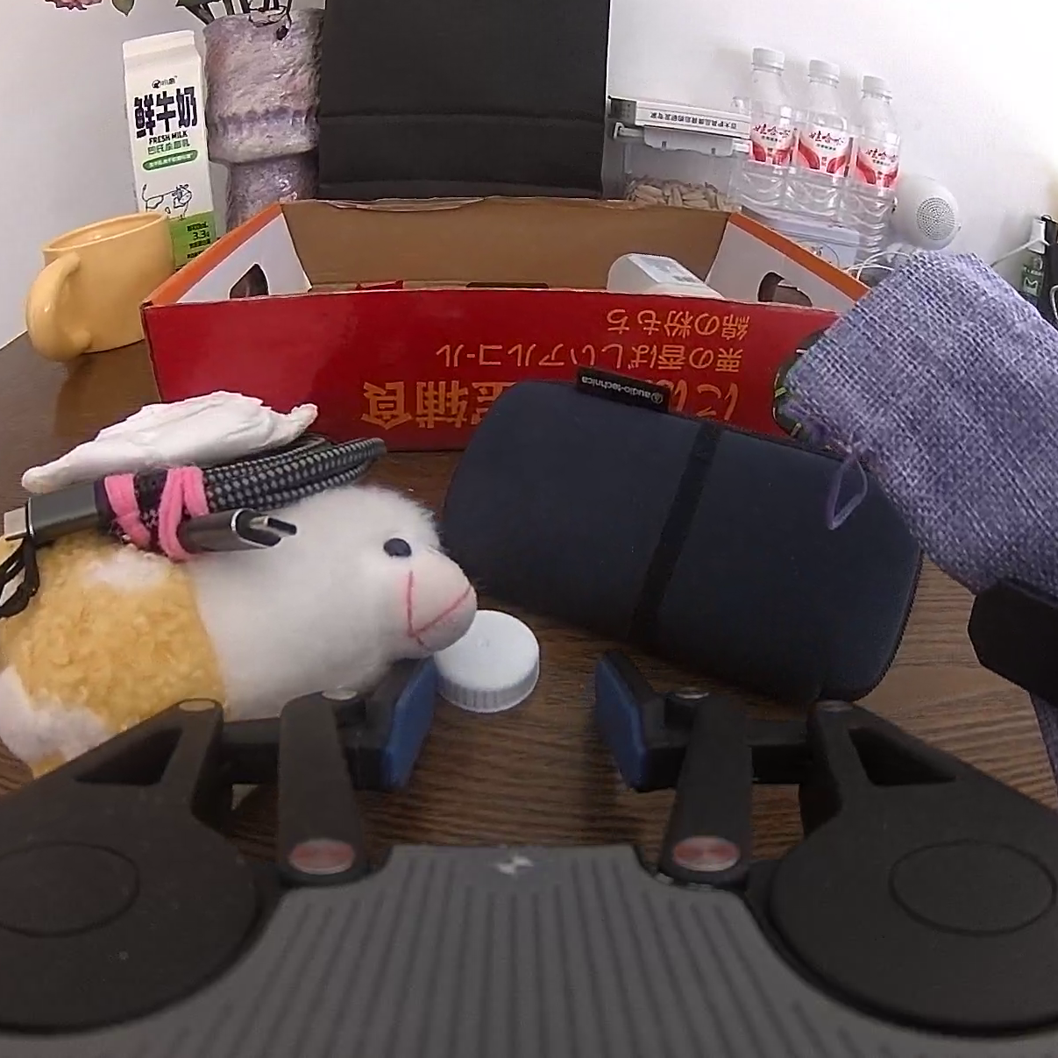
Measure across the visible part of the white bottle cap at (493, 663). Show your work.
Physical size ≈ 2.9 cm
Edges: (452, 705), (529, 628)
Apparent size = √((529 - 452)² + (705 - 628)²) = 109 px
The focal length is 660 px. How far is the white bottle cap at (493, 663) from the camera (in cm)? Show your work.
Distance from the camera = focal length · physical size / apparent size = 660 · 2.9 / 109 = 17.6 cm
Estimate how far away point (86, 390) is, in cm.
32.2
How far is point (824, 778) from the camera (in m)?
0.077
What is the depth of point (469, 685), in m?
0.160
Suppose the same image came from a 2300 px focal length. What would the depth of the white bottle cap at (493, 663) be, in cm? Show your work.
Distance from the camera = focal length · physical size / apparent size = 2300 · 2.9 / 109 = 61.2 cm
